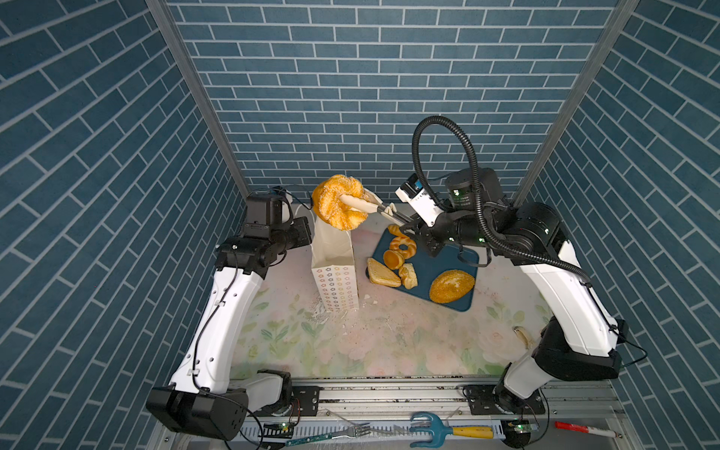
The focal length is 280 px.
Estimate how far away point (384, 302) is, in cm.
94.6
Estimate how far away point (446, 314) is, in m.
0.918
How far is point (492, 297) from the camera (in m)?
0.962
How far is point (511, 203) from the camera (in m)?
1.287
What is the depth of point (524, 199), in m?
1.236
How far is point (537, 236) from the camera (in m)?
0.355
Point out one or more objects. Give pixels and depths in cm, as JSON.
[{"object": "triangular toast slice", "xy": [378, 274], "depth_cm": 94.8}, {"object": "large sesame bread loaf", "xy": [448, 286], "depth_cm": 92.0}, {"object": "small wooden piece", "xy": [519, 330], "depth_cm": 86.1}]
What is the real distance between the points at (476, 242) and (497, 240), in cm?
6.3
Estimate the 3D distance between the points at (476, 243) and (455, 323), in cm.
55.4
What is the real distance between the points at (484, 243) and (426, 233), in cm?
10.3
